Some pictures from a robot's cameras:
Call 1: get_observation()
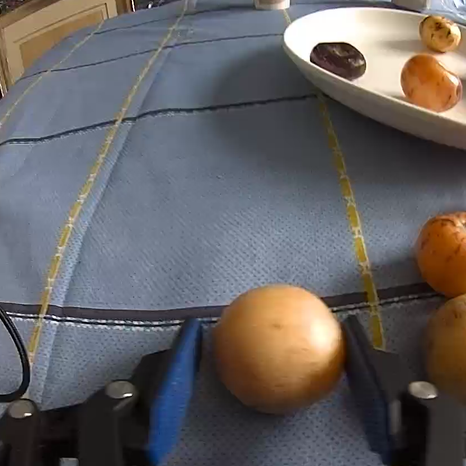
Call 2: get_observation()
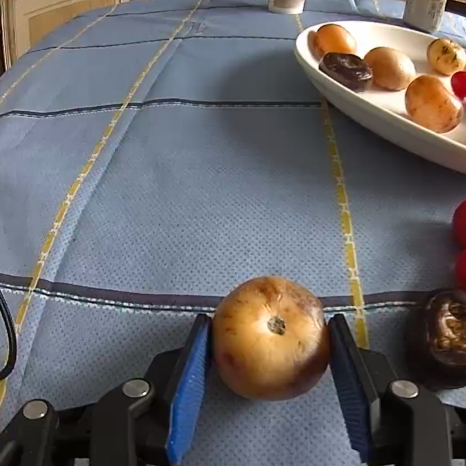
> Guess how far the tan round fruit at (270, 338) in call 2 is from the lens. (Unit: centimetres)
It's about 10.3 cm away.
